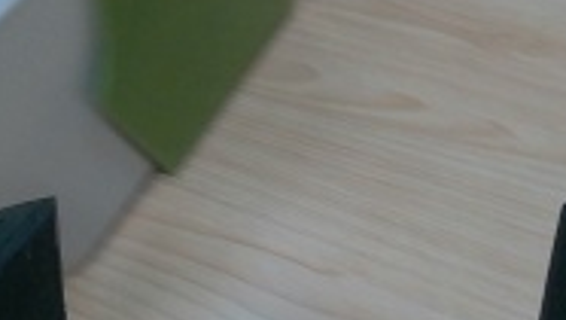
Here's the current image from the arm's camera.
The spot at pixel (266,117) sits 29.0 centimetres from the camera.
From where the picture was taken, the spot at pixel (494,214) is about 25.8 centimetres away.
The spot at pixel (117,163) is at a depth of 23.5 centimetres.
